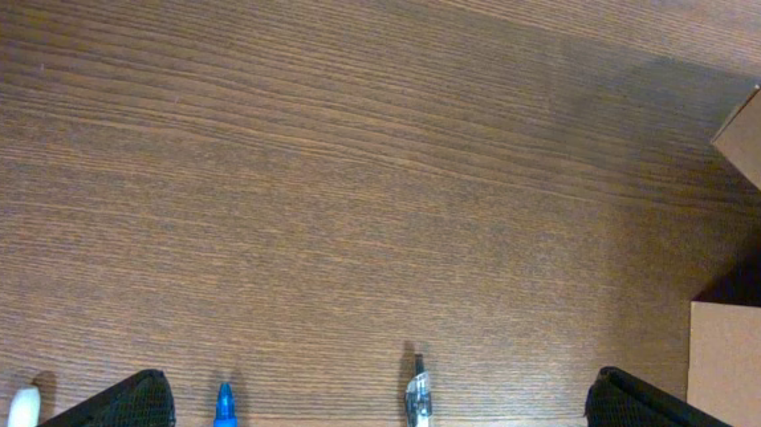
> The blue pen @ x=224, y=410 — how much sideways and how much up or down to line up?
3.2 in left, 3.9 in down
